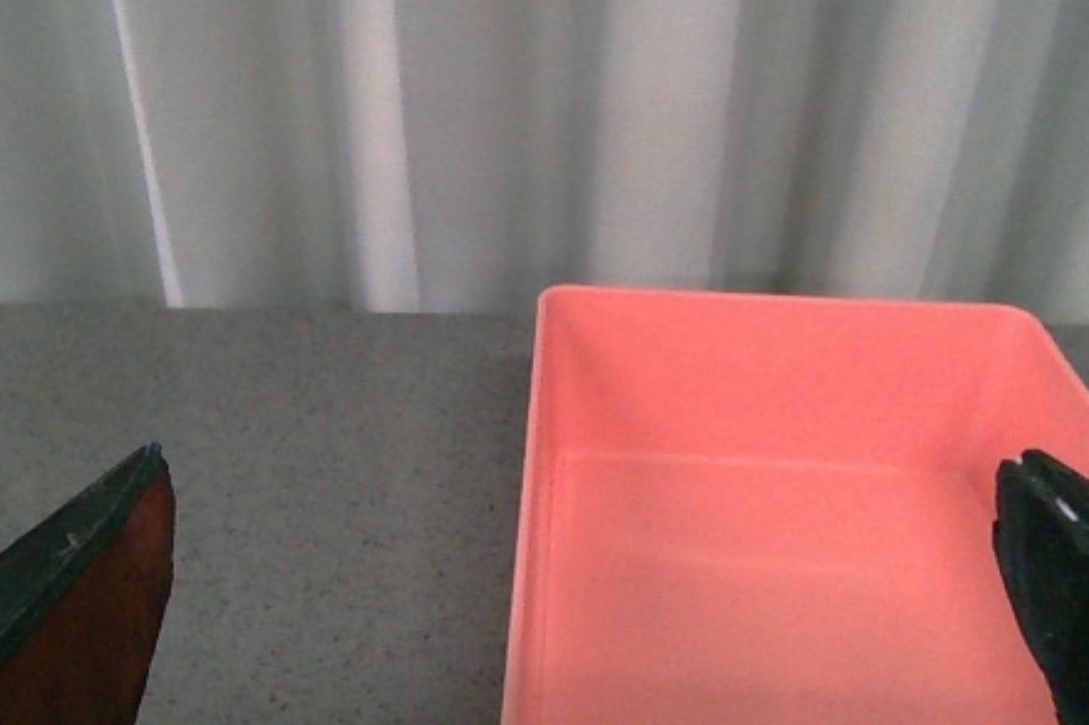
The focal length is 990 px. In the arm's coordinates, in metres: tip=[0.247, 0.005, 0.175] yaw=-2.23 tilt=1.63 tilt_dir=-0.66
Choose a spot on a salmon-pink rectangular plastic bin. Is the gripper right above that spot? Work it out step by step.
Salmon-pink rectangular plastic bin: pixel (785, 569)
Spot straight below the gripper: below the image
Error right in the image ≈ 0.129 m
Error up in the image ≈ 0.279 m
Image right, in the arm's axes = (cos(yaw), sin(yaw)) = (cos(-2.23), sin(-2.23)) = (-0.612, -0.790)
Image up, in the arm's axes = (-sin(yaw), cos(yaw)) = (0.790, -0.612)
Move = error right × image right + error up × image up = 0.129 × (-0.612, -0.790) + 0.279 × (0.790, -0.612) = (0.141, -0.273) m
New position = tip + move = (0.247, 0.005) + (0.141, -0.273) = (0.388, -0.268) m
Distance to move = √(0.141² + (-0.273)²) = 0.307 m
Lined up (within 0.02 m)? 0.307 ≥ 0.02, so no
